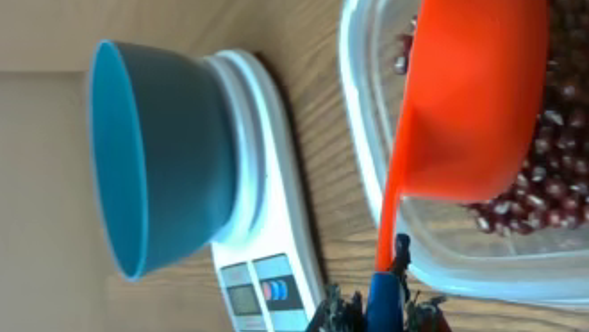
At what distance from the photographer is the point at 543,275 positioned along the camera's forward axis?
5.46 inches

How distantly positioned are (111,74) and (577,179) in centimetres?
38.5

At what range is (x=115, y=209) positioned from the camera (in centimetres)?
49.5

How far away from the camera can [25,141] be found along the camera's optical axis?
114.6 cm

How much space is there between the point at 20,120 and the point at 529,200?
3.683 ft

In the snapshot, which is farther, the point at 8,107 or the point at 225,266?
the point at 8,107

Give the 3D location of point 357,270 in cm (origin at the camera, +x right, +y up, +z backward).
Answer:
(4.0, -6.3, -35.6)

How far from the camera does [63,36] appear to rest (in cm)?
97.3

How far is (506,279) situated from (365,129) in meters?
0.075

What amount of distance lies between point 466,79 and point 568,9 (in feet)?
0.222

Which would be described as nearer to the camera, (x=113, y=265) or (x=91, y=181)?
(x=113, y=265)

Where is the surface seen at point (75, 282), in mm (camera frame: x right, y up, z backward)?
(-389, -210, -1163)

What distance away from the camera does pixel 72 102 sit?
46.85 inches

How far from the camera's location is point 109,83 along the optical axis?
1.564 ft

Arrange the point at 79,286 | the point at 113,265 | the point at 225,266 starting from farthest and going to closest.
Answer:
the point at 79,286 > the point at 113,265 > the point at 225,266

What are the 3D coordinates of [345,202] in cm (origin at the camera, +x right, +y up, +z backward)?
(3.2, -2.2, -35.9)

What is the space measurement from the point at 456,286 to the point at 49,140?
1.115 metres

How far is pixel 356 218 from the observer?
35.1cm

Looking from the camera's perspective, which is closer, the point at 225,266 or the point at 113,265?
the point at 225,266

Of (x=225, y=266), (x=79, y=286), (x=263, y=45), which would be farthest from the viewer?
(x=79, y=286)

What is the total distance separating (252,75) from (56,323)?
2.938 feet

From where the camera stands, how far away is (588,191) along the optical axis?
6.34 inches

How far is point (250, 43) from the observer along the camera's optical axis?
46.2 centimetres
